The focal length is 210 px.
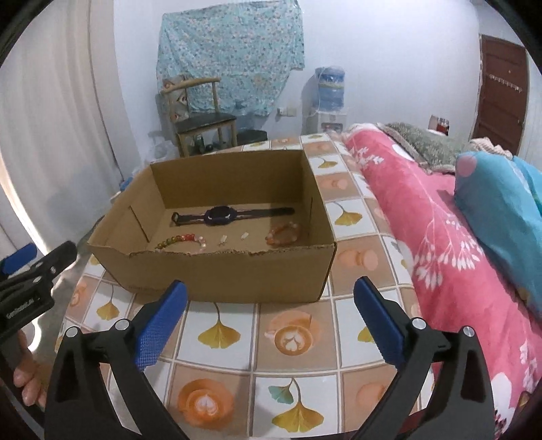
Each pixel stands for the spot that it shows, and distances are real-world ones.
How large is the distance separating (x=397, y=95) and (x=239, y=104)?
152.3cm

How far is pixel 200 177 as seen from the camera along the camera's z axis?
37.1 cm

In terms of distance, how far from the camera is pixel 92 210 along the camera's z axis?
1.103m

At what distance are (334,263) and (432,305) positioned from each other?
0.173m

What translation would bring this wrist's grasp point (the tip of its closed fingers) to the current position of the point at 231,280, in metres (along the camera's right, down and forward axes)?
(-0.040, 0.024, 0.084)

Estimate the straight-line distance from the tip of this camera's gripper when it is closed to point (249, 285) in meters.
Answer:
0.099

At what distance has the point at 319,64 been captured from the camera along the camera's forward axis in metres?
1.360

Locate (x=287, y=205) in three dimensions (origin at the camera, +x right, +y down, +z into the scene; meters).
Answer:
(0.036, -0.034, 0.397)

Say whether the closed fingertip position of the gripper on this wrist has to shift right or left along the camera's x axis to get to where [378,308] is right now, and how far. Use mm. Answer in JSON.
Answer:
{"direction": "right", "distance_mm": 47}

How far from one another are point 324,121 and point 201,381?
1.777m

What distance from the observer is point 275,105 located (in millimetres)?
1648

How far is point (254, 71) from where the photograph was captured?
4.681ft

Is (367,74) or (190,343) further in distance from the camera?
(367,74)

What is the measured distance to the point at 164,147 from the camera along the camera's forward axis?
60.46 inches

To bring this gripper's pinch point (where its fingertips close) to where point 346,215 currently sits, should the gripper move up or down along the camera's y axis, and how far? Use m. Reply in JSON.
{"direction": "up", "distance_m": 0.052}

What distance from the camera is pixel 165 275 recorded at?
0.212m

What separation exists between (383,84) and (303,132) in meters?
0.961

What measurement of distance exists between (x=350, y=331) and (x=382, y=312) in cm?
17.6

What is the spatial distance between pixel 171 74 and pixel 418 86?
237.0cm

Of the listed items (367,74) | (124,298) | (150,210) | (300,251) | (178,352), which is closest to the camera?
(300,251)

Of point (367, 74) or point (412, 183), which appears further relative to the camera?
point (367, 74)

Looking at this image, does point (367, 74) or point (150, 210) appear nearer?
point (150, 210)

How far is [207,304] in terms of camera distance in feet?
0.838

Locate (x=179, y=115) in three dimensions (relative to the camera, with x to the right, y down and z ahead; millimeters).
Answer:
(-770, -934, 1508)

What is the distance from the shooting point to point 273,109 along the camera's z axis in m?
1.676

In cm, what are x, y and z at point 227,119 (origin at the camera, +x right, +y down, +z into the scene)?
(-26.9, -67.2, 120.8)

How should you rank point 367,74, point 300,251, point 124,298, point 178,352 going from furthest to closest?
point 367,74 > point 124,298 > point 178,352 > point 300,251
